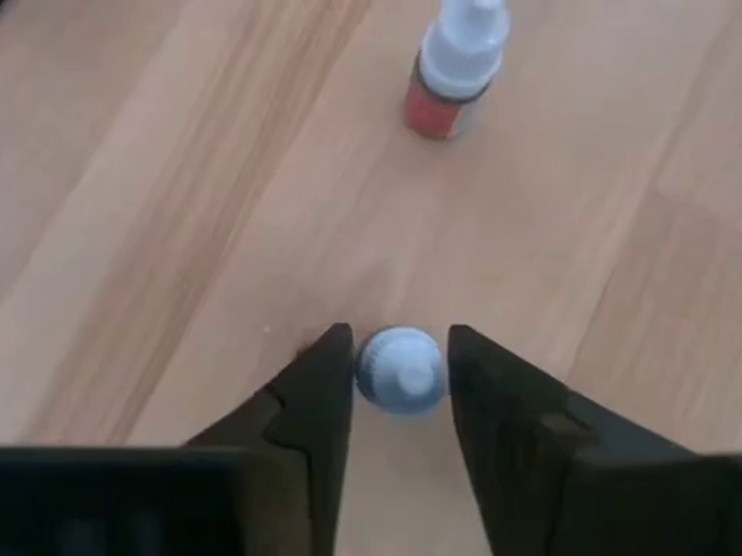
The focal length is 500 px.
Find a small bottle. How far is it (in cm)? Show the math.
Position in the image: (456, 62)
Edge pixels: (419, 53), (493, 77)
Apparent size = sqrt((493 - 419)^2 + (77 - 53)^2) = 78 px
Real size: about 1.7 cm
Distance from the camera = focal length * real size / apparent size = 500 * 1.7 / 78 = 10.9 cm
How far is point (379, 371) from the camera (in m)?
0.102
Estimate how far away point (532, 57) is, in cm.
14.4
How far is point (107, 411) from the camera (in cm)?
12.8
